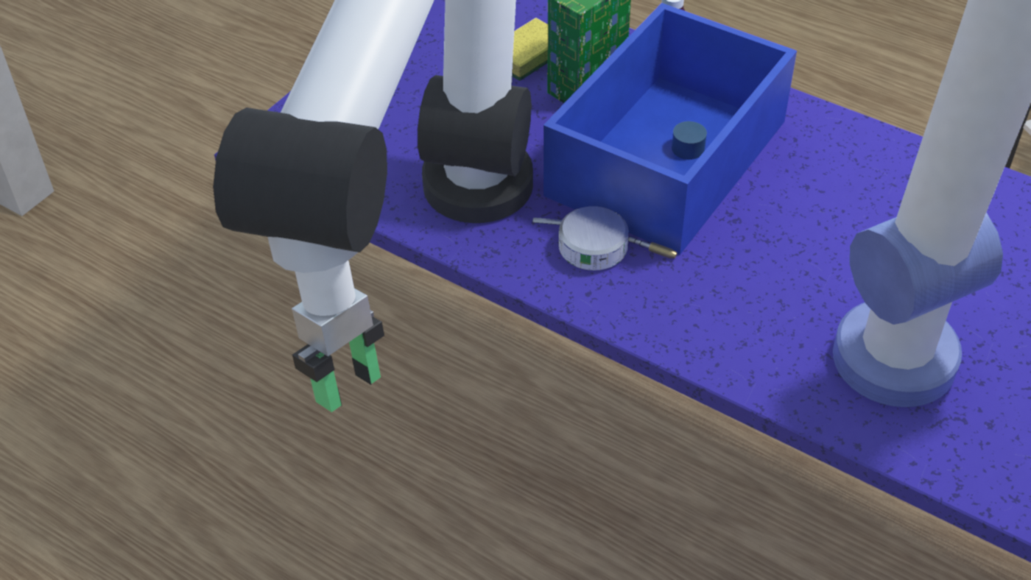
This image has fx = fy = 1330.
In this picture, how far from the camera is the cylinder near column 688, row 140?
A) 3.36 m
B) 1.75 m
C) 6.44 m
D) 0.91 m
B)
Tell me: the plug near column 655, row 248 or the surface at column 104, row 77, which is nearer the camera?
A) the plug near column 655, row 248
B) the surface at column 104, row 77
A)
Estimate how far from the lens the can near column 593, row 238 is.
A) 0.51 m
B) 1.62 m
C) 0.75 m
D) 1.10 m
B)
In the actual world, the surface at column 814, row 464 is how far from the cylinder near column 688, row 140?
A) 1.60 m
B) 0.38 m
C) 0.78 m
C)
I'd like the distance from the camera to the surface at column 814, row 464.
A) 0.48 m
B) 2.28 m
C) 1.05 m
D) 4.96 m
B)
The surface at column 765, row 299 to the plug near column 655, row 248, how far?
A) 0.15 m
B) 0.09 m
A)
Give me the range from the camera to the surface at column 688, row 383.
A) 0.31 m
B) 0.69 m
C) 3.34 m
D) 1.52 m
D)
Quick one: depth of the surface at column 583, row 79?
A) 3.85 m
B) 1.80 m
B)
